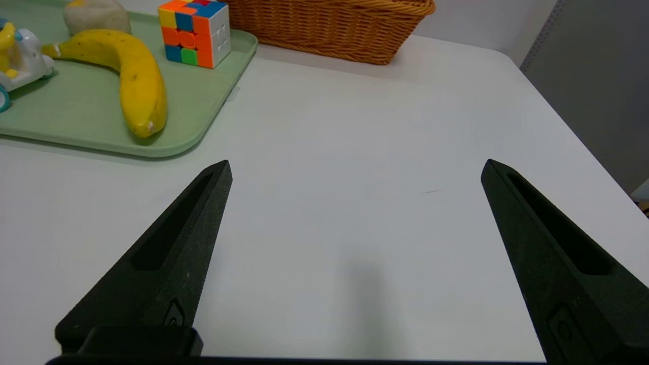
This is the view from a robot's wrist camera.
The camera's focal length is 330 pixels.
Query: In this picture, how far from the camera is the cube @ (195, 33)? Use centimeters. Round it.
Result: Depth: 34 centimeters.
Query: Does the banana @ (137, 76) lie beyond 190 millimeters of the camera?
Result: yes
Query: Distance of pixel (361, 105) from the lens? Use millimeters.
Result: Maybe 362 millimeters.
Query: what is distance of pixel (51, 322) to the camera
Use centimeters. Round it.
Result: Pixel (51, 322) sits about 16 centimeters away.
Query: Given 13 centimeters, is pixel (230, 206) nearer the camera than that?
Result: no
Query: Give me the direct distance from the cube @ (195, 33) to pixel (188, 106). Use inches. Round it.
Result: About 4 inches, straight-line.
